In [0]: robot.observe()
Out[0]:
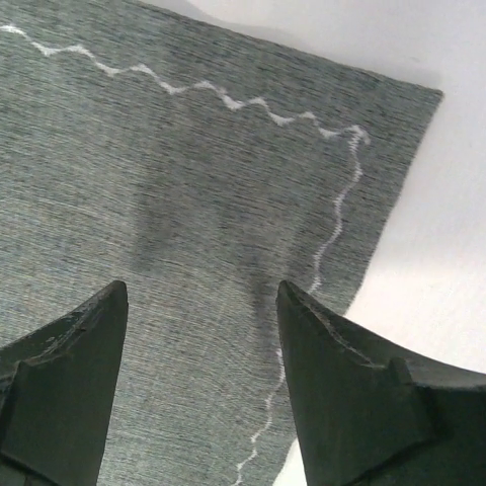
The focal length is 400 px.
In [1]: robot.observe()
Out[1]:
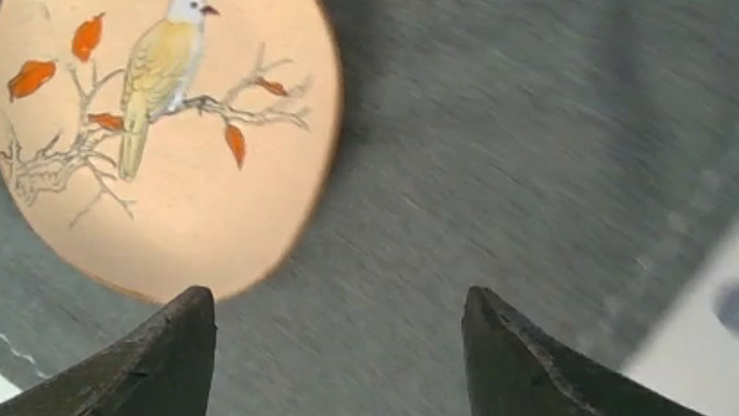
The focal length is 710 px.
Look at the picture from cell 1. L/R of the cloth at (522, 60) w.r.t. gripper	right
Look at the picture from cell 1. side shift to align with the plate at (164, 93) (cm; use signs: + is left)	+8.9
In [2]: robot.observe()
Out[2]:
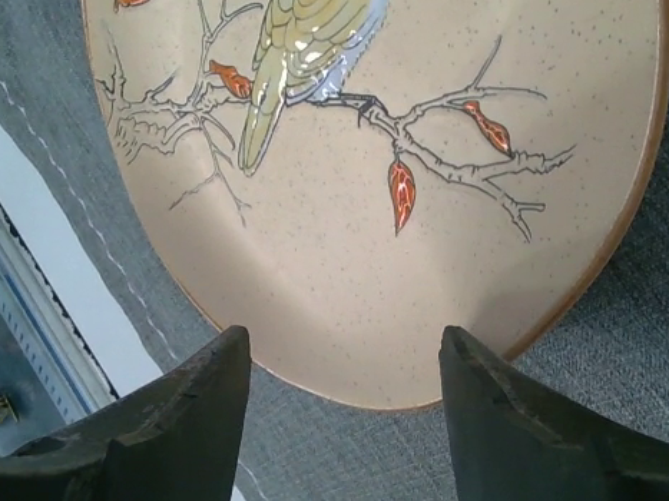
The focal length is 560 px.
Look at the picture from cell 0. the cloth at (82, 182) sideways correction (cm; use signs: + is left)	+4.3
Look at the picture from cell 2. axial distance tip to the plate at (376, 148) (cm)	5.1
